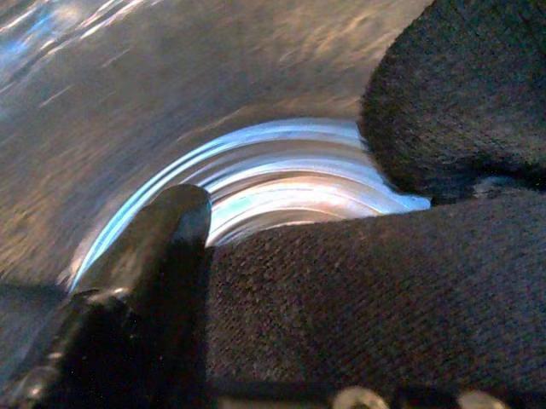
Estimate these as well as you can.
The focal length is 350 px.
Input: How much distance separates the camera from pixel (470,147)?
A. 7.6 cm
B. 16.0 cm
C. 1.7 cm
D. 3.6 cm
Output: A
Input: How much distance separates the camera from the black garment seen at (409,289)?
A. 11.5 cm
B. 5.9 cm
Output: B
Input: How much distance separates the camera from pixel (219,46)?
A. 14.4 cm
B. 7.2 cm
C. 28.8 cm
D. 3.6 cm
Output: C
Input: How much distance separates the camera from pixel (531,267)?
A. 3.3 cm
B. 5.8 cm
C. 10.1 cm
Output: B
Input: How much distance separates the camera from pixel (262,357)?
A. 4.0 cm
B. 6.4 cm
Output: B
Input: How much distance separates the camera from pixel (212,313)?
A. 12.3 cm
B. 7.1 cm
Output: B
